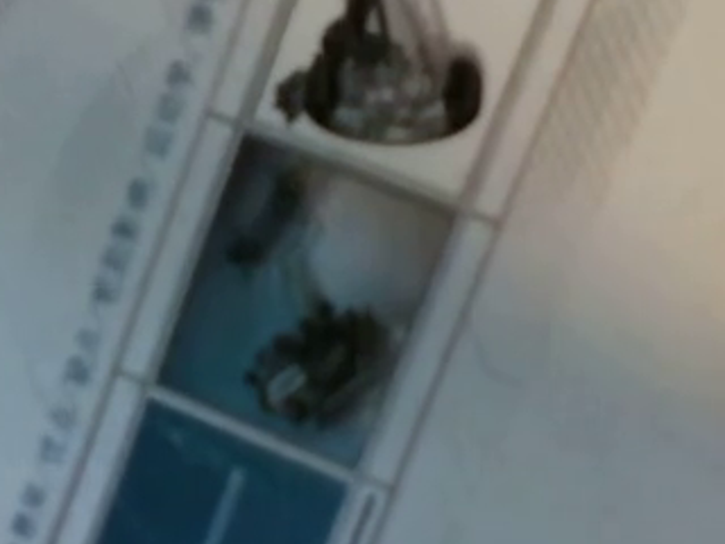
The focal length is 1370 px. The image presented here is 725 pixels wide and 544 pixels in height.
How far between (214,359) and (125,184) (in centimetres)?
1.9

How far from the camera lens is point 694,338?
4.77 inches

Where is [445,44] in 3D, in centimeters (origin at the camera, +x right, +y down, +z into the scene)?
(0.7, -2.0, 12.5)

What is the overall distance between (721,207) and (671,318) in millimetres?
10

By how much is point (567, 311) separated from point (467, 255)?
10 millimetres

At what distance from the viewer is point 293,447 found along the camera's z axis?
12.9cm

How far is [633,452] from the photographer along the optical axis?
0.403 feet

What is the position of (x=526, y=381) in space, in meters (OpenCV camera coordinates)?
(0.015, 0.010, 0.125)

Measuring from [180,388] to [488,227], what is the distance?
0.108 feet

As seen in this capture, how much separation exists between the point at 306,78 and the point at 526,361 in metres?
0.033

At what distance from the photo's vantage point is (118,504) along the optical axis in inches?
5.22

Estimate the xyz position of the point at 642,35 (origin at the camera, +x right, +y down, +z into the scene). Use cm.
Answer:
(2.3, -2.0, 12.2)

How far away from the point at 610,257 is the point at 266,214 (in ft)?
0.103

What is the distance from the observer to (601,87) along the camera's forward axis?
123 mm

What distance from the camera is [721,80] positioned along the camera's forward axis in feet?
0.395

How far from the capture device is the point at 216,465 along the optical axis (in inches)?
5.15

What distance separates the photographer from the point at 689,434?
12.1 cm

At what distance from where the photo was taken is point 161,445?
0.132 metres
